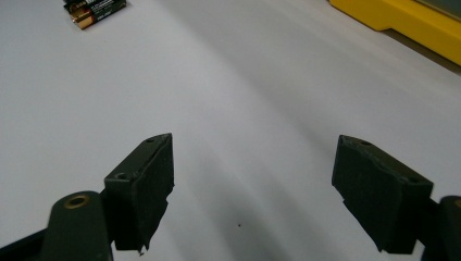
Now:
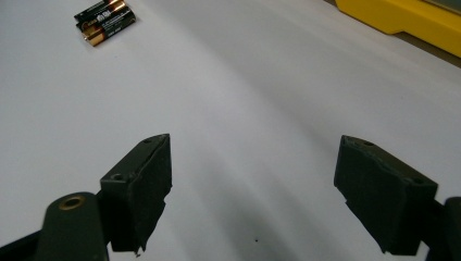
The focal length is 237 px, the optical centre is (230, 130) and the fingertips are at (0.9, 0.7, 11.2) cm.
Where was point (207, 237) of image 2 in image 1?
[200, 235]
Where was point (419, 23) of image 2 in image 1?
[406, 21]
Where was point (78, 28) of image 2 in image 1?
[66, 10]
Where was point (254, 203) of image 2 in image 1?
[250, 203]
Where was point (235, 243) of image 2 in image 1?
[229, 241]
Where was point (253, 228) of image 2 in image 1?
[248, 228]
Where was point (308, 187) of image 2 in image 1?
[304, 186]
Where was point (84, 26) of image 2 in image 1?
[72, 8]
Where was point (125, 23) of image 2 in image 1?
[115, 7]
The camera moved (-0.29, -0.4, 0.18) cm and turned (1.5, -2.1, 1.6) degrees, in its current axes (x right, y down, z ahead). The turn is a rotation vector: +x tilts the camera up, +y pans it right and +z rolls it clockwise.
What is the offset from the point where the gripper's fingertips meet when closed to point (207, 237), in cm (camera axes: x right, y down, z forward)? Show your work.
Match in image 1: (200, 235)
Lens distortion: small
Corrected for the turn = (200, 235) rotated by (-1.5, 2.1, -1.6) degrees = (212, 243)
Disparity in y = 243 - 237 = 6 px, too small to triangulate
Estimated depth ≈ 12.3 cm
Right of the camera = (x - centre x) × depth / focal length = (207 - 230) × 12.3 / 237 = -1.2 cm
Down from the camera = (y - centre y) × depth / focal length = (237 - 130) × 12.3 / 237 = 5.6 cm
Offset = (right, down, depth) - fingertips = (-1.2, 5.6, 12.3) - (0.9, 0.7, 11.2) = (-2.1, 4.9, 1.1) cm
Would closing now pinch that exact spot? no
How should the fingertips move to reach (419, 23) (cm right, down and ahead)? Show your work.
Match in image 1: (406, 21)
Lens distortion: small
Corrected for the turn = (406, 21) rotated by (-1.5, 2.1, -1.6) degrees = (414, 20)
Disparity in x = 414 - 419 = -5 px, too small to triangulate
Estimated depth ≈ 17.2 cm
Right of the camera = (x - centre x) × depth / focal length = (419 - 230) × 17.2 / 237 = 13.7 cm
Down from the camera = (y - centre y) × depth / focal length = (23 - 130) × 17.2 / 237 = -7.8 cm
Offset = (right, down, depth) - fingertips = (13.7, -7.8, 17.2) - (0.9, 0.7, 11.2) = (12.8, -8.5, 6.0) cm
Would closing now pinch that exact spot? no
